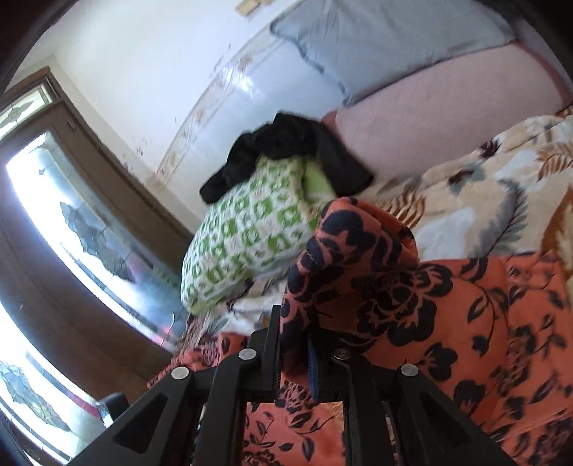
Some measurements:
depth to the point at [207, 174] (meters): 0.928
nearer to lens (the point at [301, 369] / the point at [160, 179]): point at [301, 369]
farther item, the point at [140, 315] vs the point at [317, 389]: point at [140, 315]
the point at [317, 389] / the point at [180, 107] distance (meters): 1.034
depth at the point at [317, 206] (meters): 0.419
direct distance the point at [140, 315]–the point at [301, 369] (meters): 1.016
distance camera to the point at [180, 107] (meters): 0.696
